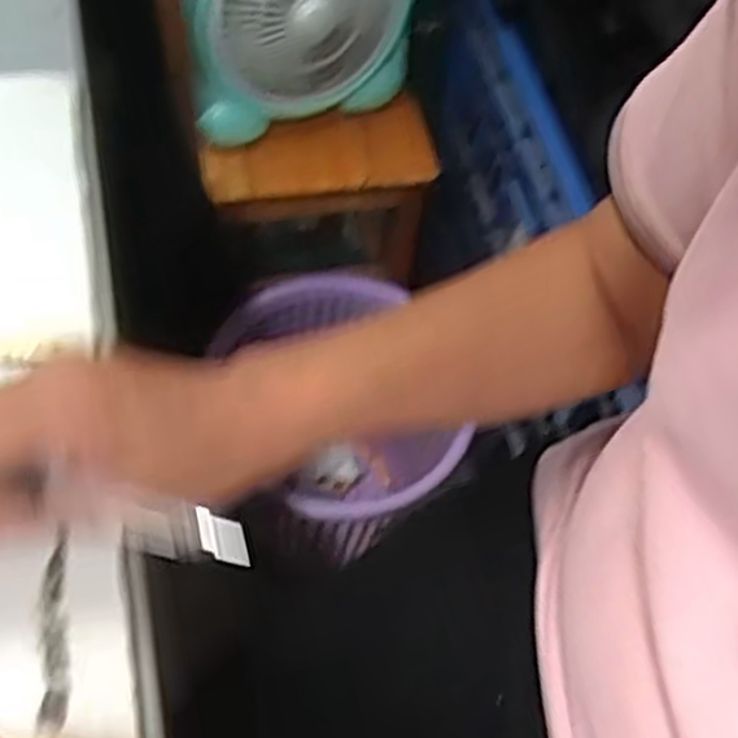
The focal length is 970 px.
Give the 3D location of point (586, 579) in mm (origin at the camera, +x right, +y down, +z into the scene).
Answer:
(89, 86, 406)

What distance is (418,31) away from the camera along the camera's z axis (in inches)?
40.03

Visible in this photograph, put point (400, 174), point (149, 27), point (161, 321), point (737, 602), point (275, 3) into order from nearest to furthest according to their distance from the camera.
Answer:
1. point (737, 602)
2. point (275, 3)
3. point (400, 174)
4. point (149, 27)
5. point (161, 321)

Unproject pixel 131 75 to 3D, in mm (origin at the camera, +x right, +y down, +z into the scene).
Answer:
(-299, -370, 1204)

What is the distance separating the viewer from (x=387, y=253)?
42.76 inches

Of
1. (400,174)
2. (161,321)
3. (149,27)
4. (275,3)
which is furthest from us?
(161,321)

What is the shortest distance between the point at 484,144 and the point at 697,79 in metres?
0.751

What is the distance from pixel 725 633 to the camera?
0.321 metres

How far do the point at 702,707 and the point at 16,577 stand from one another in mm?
248

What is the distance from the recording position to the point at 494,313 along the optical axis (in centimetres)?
42.6

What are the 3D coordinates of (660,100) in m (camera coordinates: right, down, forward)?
(0.114, -0.105, 0.377)

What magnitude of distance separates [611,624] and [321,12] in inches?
25.52

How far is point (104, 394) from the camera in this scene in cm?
34.0

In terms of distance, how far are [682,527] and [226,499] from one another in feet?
0.526

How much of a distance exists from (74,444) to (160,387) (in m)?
0.041

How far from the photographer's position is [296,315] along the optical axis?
1.054 m

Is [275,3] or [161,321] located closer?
[275,3]

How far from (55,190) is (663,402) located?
1.368 feet

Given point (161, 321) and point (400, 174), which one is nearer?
point (400, 174)

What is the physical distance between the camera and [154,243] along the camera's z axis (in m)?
1.254

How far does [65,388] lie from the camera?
335 mm

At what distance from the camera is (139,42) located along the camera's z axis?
3.785 feet
